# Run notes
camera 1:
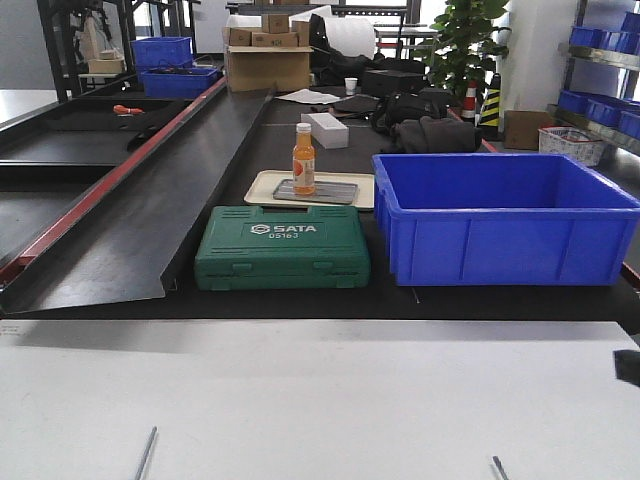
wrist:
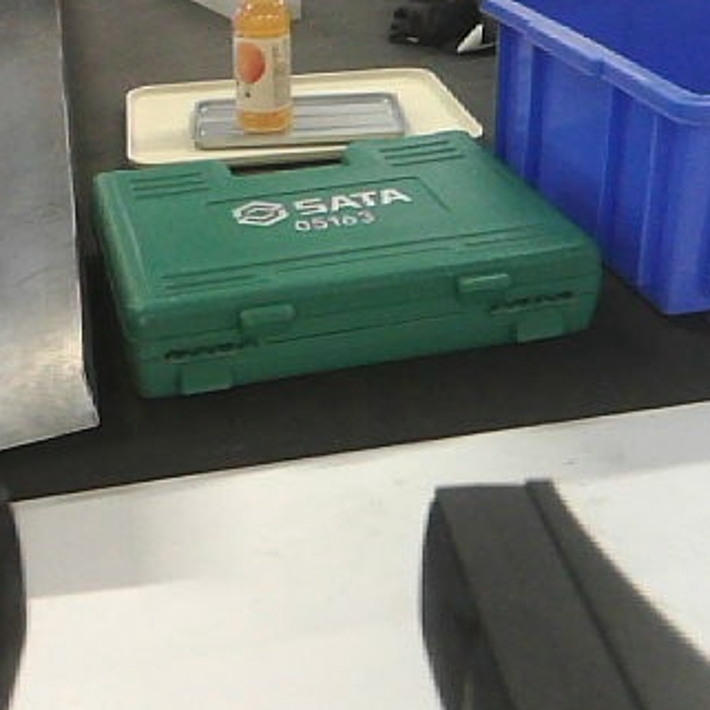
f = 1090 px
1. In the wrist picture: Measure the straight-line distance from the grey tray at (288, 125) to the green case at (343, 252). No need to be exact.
Around 44 cm.
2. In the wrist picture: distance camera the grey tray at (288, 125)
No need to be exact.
Around 119 cm.
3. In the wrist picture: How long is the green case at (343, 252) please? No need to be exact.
Around 33 cm.
